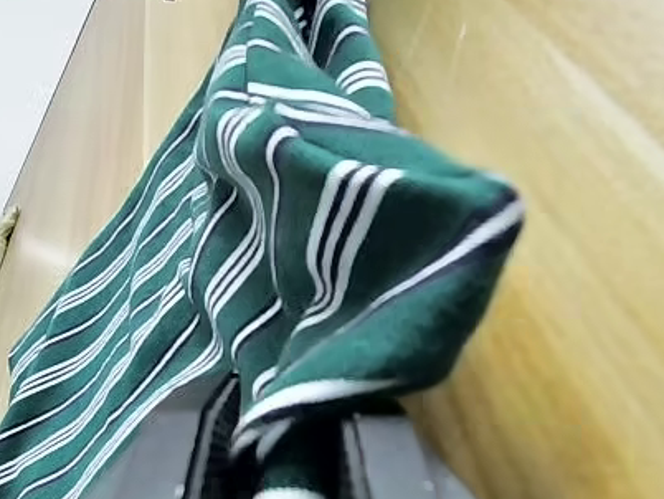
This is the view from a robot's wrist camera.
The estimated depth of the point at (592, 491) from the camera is 3 inches.
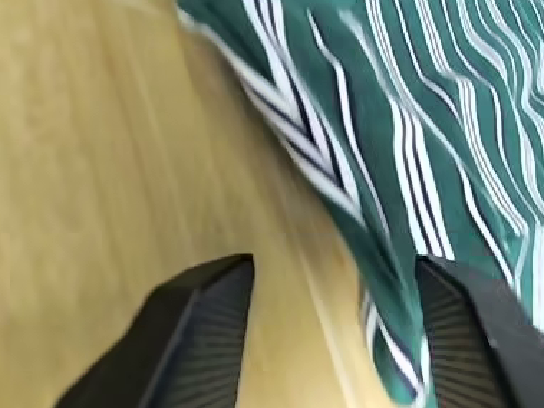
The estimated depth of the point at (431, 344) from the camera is 3 inches.
